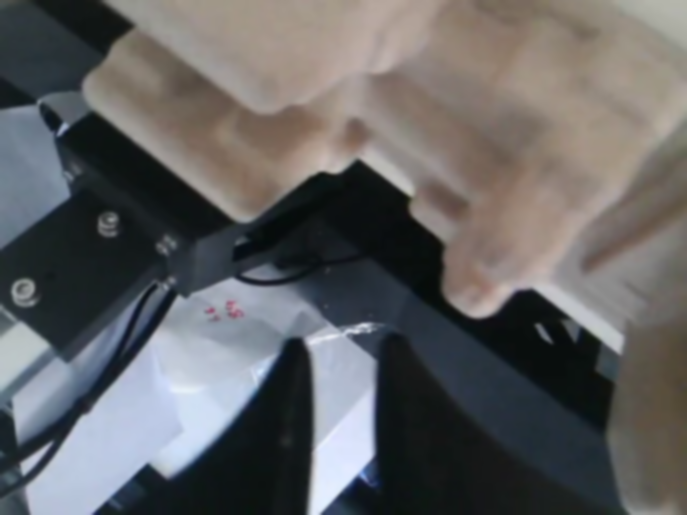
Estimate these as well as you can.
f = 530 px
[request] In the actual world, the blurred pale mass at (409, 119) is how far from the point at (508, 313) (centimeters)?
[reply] 18.7 cm
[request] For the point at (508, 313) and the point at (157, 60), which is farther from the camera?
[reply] The point at (508, 313)
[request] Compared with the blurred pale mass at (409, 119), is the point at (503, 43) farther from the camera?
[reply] No
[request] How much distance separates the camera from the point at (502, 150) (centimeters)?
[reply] 10.5 cm
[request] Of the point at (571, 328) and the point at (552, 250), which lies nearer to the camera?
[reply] The point at (552, 250)
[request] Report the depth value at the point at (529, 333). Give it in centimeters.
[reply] 26.6 cm
